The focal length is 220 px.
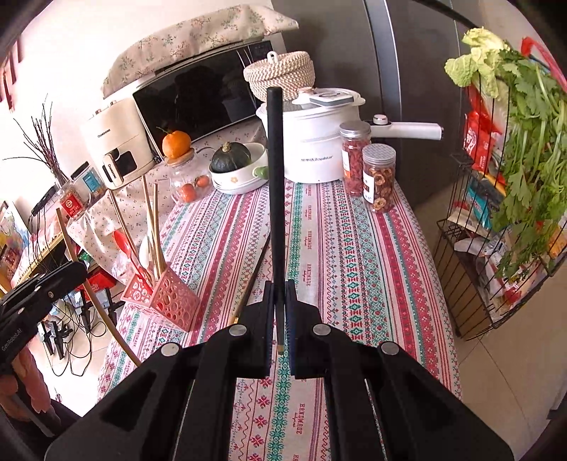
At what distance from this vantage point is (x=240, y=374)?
67 mm

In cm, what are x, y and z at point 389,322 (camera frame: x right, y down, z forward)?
(14.6, 11.6, 24.6)

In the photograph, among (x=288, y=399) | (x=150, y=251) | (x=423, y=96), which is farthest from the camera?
(x=423, y=96)

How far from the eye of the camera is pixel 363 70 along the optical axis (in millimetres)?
460

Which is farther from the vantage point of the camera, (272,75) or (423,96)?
(423,96)

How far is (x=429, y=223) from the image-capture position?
0.676 metres

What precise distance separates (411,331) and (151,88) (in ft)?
2.603

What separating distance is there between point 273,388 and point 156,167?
0.743m

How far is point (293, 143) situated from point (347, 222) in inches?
7.41

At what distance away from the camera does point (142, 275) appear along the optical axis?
30.3 cm

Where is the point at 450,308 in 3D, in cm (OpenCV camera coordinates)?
(45.8, 19.8, 42.6)

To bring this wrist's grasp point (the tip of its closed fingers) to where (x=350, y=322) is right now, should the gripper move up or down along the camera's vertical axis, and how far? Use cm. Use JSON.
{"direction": "down", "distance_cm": 8.1}

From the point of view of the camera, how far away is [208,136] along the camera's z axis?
2.133 feet

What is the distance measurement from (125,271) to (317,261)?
705 mm

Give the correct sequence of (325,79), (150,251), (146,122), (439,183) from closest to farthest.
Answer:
(150,251)
(146,122)
(325,79)
(439,183)

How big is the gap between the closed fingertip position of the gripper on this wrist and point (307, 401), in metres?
0.182

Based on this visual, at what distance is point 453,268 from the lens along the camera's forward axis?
1.292 feet

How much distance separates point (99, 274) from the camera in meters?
0.801

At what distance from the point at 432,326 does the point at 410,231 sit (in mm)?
176

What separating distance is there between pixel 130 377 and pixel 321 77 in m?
0.883

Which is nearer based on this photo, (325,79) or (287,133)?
(287,133)

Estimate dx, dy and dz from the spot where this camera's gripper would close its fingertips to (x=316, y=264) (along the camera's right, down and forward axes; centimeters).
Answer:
(5.9, 1.1, 21.8)

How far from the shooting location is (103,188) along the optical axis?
0.626 metres

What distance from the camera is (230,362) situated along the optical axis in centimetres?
6.4

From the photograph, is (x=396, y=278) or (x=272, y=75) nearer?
(x=396, y=278)

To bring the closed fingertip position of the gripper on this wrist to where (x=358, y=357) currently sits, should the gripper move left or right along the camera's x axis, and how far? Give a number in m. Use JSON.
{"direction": "right", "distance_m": 0.026}

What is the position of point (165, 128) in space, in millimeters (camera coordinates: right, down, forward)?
(-344, -321, 538)
